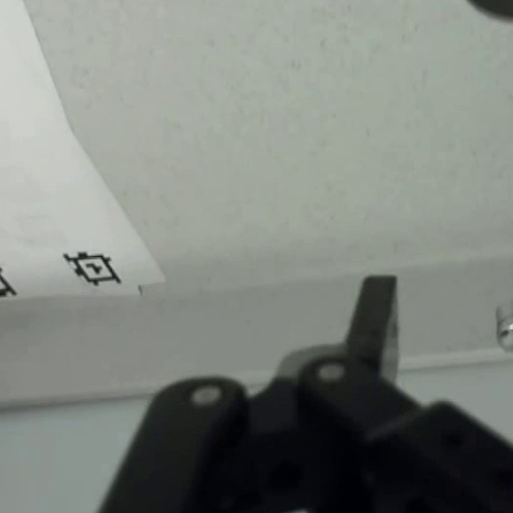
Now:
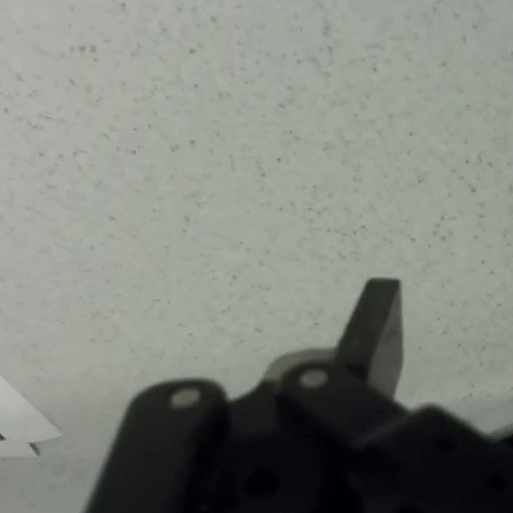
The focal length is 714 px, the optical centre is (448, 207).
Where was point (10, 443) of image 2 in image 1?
[123, 285]
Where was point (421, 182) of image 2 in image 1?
[450, 148]
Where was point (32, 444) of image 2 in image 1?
[140, 286]
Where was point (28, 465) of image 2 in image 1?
[131, 303]
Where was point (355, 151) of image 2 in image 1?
[421, 129]
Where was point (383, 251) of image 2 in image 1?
[419, 180]
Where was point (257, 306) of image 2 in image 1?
[336, 205]
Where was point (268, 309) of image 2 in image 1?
[342, 207]
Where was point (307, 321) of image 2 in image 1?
[363, 216]
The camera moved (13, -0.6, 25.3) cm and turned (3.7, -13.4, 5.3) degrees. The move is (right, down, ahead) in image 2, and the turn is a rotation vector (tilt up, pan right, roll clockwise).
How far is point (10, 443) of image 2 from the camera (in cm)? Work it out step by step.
Same point in image 1: (123, 285)
Lens distortion: small
Without the rotation = (123, 285) rotated by (-3.7, 13.4, -5.3) degrees = (316, 345)
Parallax in x = 316 - 10 = 306 px
Pixels from centre = 316 - 448 = -132 px
Depth = (focal length × move right - pixels from centre × move ahead) / parallax = (714 × 13 - (-132) × 25.3) / 306 = (9282 - (-3339.6)) / 306 = 12621.6 / 306 = 41.2 cm
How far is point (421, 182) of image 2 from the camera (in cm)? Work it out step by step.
Same point in image 1: (450, 148)
Lens distortion: small
Without the rotation = (450, 148) rotated by (-3.7, 13.4, -5.3) degrees = (616, 186)
Parallax in x = 616 - 421 = 195 px
Pixels from centre = 616 - 448 = 168 px
Depth = (focal length × move right - pixels from centre × move ahead) / parallax = (714 × 13 - 168 × 25.3) / 195 = (9282 - 4250.4) / 195 = 5031.6 / 195 = 25.8 cm
